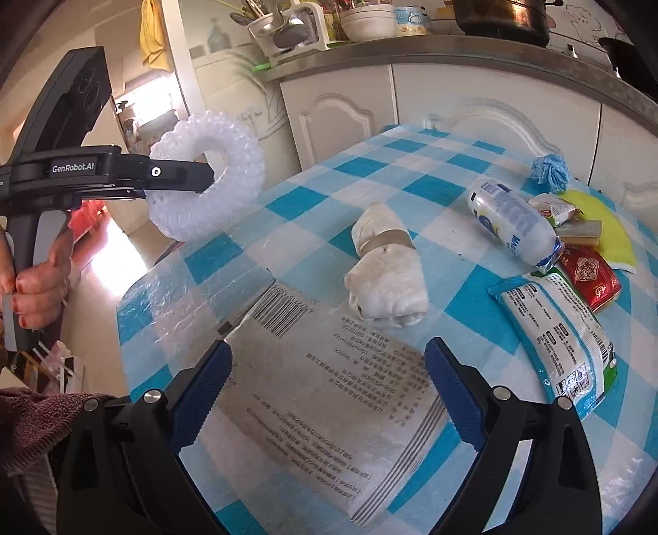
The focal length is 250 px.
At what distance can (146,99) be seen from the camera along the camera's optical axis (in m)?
1.727

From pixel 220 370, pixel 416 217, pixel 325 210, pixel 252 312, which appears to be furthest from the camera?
pixel 325 210

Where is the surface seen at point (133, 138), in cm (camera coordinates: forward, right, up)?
(168.4, -197.4, 134.8)

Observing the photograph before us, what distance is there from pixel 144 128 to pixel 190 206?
2.534m

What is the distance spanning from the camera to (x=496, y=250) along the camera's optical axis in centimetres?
17.9

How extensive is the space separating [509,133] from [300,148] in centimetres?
63.4

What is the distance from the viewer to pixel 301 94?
0.591 meters

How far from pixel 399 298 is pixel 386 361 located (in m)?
0.034

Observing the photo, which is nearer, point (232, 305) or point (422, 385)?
point (422, 385)

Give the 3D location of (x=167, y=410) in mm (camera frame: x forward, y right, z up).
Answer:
(61, -53, -45)

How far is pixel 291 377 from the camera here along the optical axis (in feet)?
0.436

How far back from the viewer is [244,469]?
0.327 feet

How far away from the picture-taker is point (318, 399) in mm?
121

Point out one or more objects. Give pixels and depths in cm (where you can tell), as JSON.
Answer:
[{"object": "yellow sponge", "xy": [605, 222]}, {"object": "plastic bottle", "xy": [514, 222], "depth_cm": 15.2}, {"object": "red sachet", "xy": [588, 276]}, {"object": "grey printed pouch", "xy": [329, 395], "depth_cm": 12.1}, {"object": "tan band", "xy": [388, 239]}, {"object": "blue crumpled cloth", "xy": [549, 167]}]

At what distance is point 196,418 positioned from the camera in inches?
2.82

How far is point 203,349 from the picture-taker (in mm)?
160

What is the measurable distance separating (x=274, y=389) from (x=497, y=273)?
174mm

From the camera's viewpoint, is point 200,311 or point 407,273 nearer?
point 407,273
